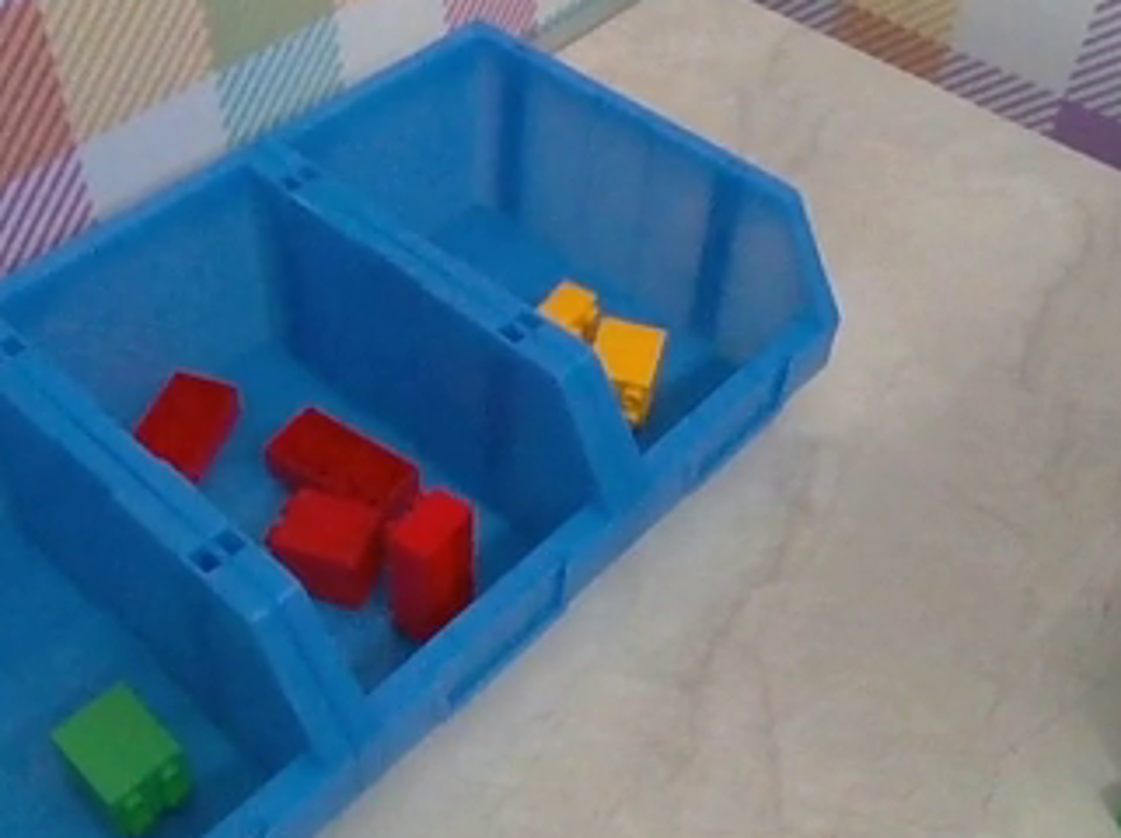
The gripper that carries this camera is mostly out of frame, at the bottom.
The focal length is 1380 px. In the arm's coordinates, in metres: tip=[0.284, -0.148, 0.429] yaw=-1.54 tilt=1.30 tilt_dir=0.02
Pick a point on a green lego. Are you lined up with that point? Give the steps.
Green lego: pixel (127, 759)
Where the gripper would land if lowered straight down: below the picture
Error right in the picture ≈ -0.144 m
Error up in the picture ≈ 0.217 m
Picture right, in the arm's axes = (cos(yaw), sin(yaw)) = (cos(-1.54), sin(-1.54)) = (0.031, -1.000)
Picture up, in the arm's axes = (-sin(yaw), cos(yaw)) = (1.000, 0.031)
Move = error right × picture right + error up × picture up = -0.144 × (0.031, -1.000) + 0.217 × (1.000, 0.031) = (0.213, 0.151) m
New position = tip + move = (0.284, -0.148) + (0.213, 0.151) = (0.497, 0.003) m
Distance to move = √(0.213² + 0.151²) = 0.261 m
Lined up (within 0.02 m)? 0.261 ≥ 0.02, so no
